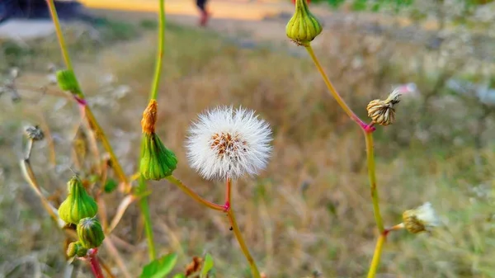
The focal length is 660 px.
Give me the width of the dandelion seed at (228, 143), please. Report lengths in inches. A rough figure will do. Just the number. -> 1
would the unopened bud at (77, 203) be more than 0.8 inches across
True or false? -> False
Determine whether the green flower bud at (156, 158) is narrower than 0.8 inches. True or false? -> True
